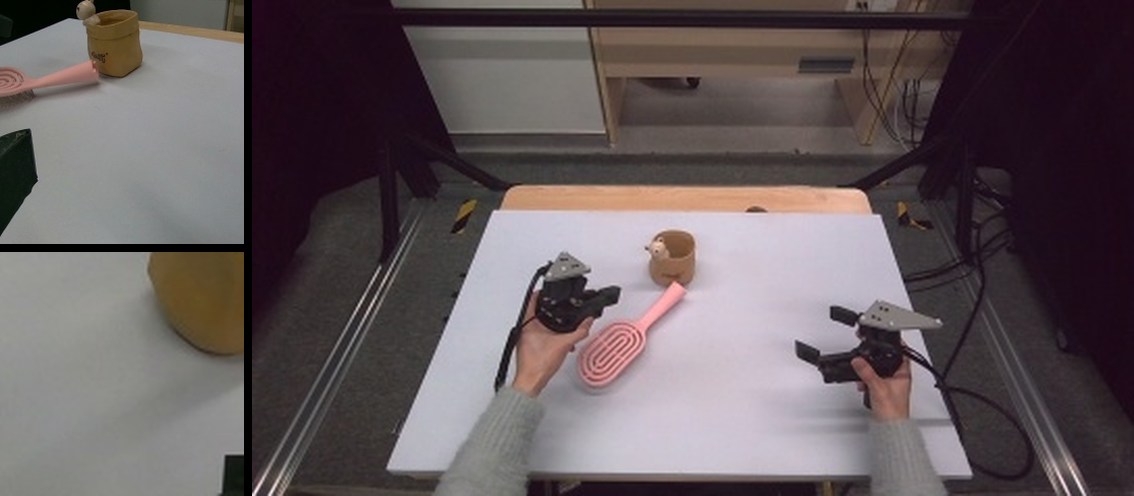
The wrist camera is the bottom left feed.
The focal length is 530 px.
The distance between the lens and the spot at x=148, y=465 is 202 mm.
The distance between the lens and the spot at x=141, y=383 is 227 mm.
The distance between the lens and the spot at x=15, y=465 is 206 mm.
